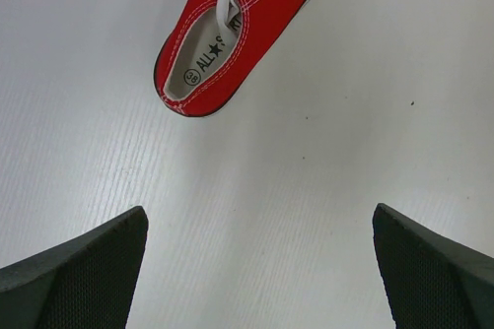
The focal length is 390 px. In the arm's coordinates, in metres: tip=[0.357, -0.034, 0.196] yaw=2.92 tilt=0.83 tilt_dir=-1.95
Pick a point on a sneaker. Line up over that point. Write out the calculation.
Sneaker: at (247, 10)
Going straight down, the gripper lands at: (223, 173)
Error right in the image ~ 0.013 m
Error up in the image ~ 0.116 m
Image right, in the arm's axes = (cos(yaw), sin(yaw)) = (cos(2.92), sin(2.92)) = (-0.976, 0.220)
Image up, in the arm's axes = (-sin(yaw), cos(yaw)) = (-0.220, -0.976)
Move = error right * image right + error up * image up = 0.013 * (-0.976, 0.220) + 0.116 * (-0.220, -0.976) = (-0.038, -0.110) m
Goal = tip + move = (0.357, -0.034) + (-0.038, -0.110) = (0.319, -0.144) m
Distance to move = sqrt((-0.038)**2 + (-0.110)**2) = 0.116 m
Lined up before moving (within 0.02 m)? 0.116 >= 0.02, so no
